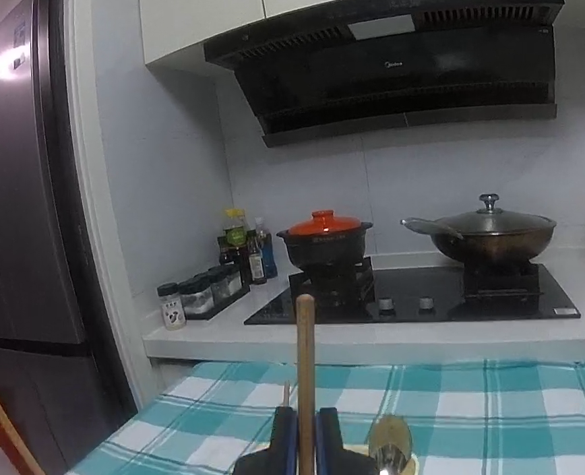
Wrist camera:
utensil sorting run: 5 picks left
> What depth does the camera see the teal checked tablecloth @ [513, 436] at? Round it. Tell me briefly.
It's about 0.46 m away.
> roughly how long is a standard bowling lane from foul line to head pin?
About 18.3 m (60 ft).
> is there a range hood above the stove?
Yes, there is.
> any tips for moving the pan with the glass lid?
Hold it by the long handle and keep it level so the lid doesn't slide off.
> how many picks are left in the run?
There are 5 picks left.
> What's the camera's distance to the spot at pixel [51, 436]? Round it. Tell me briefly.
That's 1.22 m.
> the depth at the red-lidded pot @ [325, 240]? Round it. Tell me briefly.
1.01 m or so.
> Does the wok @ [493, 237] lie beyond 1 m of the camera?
no
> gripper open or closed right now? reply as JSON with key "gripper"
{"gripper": "closed"}
